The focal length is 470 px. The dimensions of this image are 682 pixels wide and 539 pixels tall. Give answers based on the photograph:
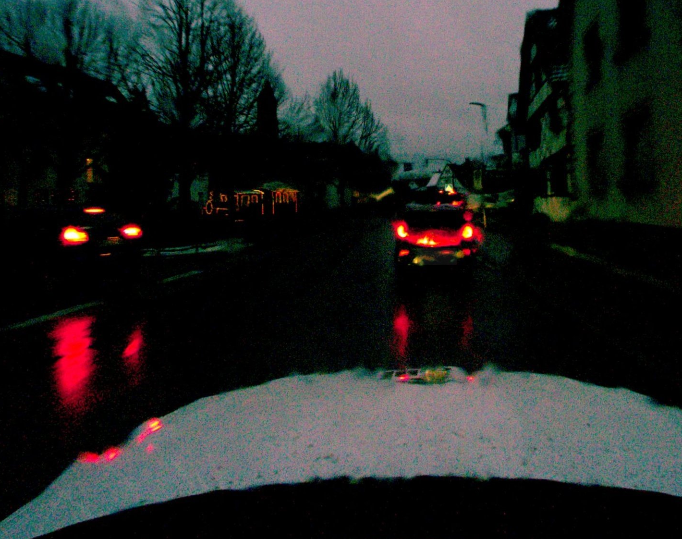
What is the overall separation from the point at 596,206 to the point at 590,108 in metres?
2.48

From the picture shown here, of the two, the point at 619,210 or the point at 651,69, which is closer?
the point at 651,69

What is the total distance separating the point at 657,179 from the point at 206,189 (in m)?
49.3

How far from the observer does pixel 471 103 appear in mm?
21963

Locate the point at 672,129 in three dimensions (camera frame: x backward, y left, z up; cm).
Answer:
(-659, -531, 216)

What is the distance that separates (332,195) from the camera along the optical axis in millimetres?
67217

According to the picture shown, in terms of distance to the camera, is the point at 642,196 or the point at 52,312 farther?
the point at 642,196

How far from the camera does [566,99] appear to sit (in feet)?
45.2

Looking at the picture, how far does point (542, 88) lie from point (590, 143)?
701cm

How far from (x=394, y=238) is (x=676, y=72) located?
5.43 meters

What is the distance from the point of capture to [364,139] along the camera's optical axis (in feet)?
118

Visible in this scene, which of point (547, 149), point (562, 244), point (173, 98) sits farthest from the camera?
point (173, 98)

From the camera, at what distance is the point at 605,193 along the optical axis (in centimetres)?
997

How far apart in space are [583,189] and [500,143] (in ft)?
112

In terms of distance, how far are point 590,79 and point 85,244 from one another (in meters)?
11.2

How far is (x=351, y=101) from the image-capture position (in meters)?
37.3

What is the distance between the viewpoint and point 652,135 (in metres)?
7.26

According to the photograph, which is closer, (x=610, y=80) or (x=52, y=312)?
(x=52, y=312)

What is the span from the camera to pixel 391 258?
28.3 ft

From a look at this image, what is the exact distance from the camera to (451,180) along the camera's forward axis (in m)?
50.9

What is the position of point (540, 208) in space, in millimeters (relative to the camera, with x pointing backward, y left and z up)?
(-19231, -8702, 2544)

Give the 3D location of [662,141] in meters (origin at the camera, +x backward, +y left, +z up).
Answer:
(-6.90, -5.36, 2.05)

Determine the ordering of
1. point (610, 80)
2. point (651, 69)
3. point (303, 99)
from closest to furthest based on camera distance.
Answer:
1. point (651, 69)
2. point (610, 80)
3. point (303, 99)
